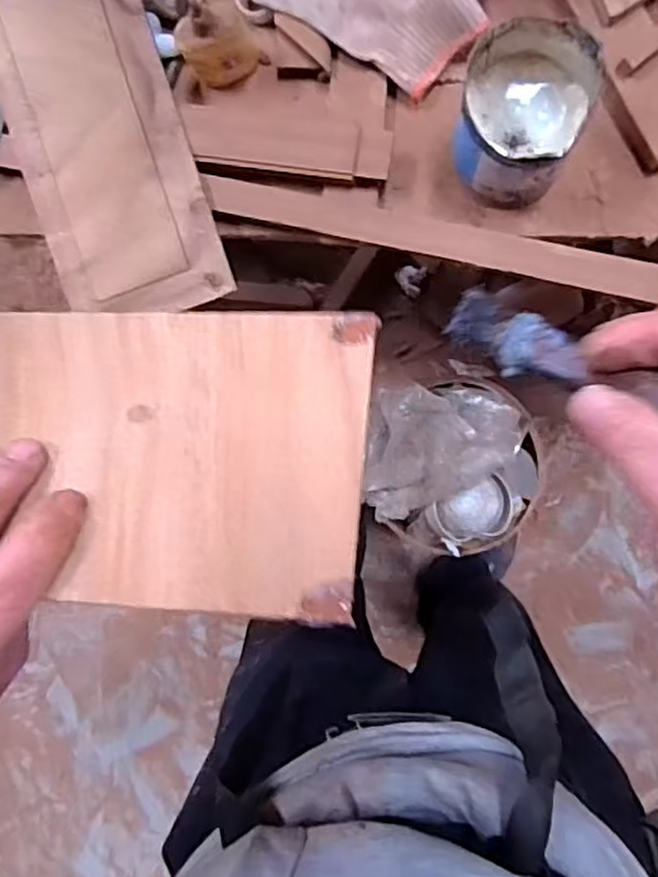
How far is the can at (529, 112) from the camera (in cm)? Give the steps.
Opposite edges: (525, 17), (525, 207)
Physical span ≈ 13.0 cm
Span in the image = 207 - 17 = 190 px
Focal length ≈ 670 px
Depth = focal length × physical span / span in the image = 670 × 13.0 / 190 = 45.8 cm
